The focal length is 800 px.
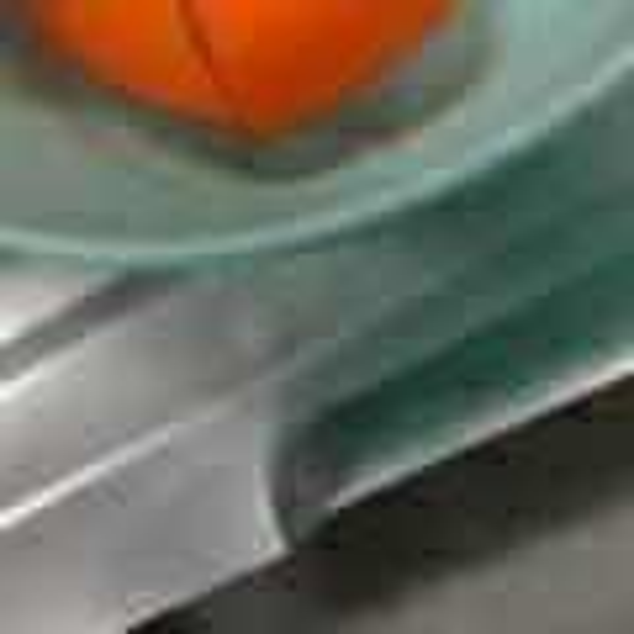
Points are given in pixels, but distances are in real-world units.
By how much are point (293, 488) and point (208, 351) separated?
0.086 ft

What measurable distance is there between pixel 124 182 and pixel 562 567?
11.4cm

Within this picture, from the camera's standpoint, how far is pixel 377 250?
0.385ft

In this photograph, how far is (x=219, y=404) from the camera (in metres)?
0.13

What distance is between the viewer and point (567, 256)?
4.29 inches

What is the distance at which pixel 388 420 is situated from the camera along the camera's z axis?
0.375ft

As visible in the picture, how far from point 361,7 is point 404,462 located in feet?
0.19

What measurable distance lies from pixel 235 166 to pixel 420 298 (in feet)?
0.10

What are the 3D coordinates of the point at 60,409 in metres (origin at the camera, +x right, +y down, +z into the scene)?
(-0.048, 0.011, 0.136)

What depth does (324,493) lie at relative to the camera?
0.12m

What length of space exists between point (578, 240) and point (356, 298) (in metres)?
0.03

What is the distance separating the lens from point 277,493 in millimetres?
120

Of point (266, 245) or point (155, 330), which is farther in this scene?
point (155, 330)

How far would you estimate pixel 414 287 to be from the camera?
11.6 cm

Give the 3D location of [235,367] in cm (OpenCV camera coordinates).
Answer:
(-1.7, 0.4, 12.6)

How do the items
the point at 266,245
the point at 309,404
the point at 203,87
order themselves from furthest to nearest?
1. the point at 309,404
2. the point at 203,87
3. the point at 266,245

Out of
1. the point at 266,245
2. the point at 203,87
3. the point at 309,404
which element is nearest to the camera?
the point at 266,245

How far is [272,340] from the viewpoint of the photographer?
12.4 centimetres

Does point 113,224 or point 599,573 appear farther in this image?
point 599,573

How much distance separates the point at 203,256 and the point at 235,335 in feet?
0.20

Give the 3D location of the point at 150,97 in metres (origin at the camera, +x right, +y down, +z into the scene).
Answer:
(-0.024, -0.031, 0.101)

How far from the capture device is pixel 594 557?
158 mm

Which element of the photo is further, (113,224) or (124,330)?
(124,330)
